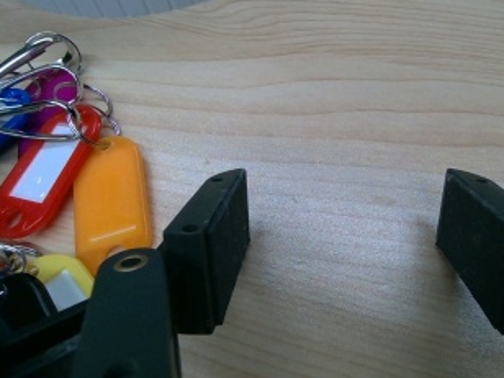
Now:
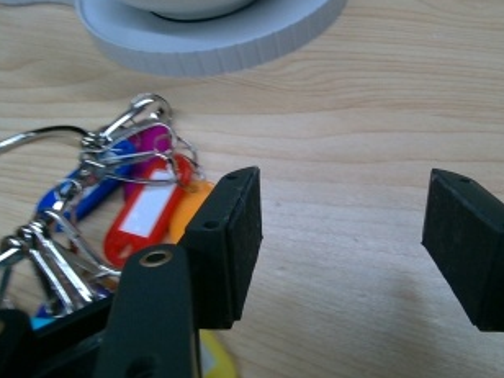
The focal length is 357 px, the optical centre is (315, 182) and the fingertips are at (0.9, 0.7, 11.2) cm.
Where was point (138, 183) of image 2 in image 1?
[36, 140]
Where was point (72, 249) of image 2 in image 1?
out of view
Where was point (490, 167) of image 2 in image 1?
[447, 118]
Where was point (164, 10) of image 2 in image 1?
out of view
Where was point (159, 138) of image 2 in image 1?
[62, 86]
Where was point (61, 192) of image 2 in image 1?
out of view
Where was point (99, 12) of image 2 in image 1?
out of view
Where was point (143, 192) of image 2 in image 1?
[41, 150]
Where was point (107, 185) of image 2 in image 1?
out of view
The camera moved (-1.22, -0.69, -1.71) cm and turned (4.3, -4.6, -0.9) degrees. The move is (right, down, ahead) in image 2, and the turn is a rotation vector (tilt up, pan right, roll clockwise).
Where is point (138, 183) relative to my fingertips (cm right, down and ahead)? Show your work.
Same point in image 1: (36, 140)
Lens distortion: small
Corrected for the turn = (36, 140) rotated by (-4.3, 4.6, 0.9) degrees = (81, 165)
Disparity in x = 81 - 138 = -57 px
Pixels from centre = 81 - 315 = -234 px
Depth = (focal length * move right - pixels from centre * move ahead) / disparity = (357 * (-1.22) - (-234) * (-1.71)) / (-57) = (-435.54 - 400.14) / (-57) = -835.68 / (-57) = 14.7 cm
Right of the camera = (x - centre x) * depth / focal length = (138 - 315) * 14.7 / 357 = -7.3 cm
Down from the camera = (y - centre y) * depth / focal length = (183 - 182) * 14.7 / 357 = 0.0 cm
Offset = (right, down, depth) - fingertips = (-7.3, 0.0, 14.7) - (0.9, 0.7, 11.2) = (-8.2, -0.7, 3.5) cm
If I closed now, would that point be between the fingertips? no
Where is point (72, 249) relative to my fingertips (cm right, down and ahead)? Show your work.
Same point in image 1: out of view, so can't triangulate
Estimated depth: about 12.3 cm
Right of the camera = (x - centre x) * depth / focal length = (72 - 315) * 12.3 / 357 = -8.4 cm
Down from the camera = (y - centre y) * depth / focal length = (249 - 182) * 12.3 / 357 = 2.3 cm
Offset = (right, down, depth) - fingertips = (-8.4, 2.3, 12.3) - (0.9, 0.7, 11.2) = (-9.3, 1.6, 1.1) cm
If I closed now, would that point be between the fingertips? no
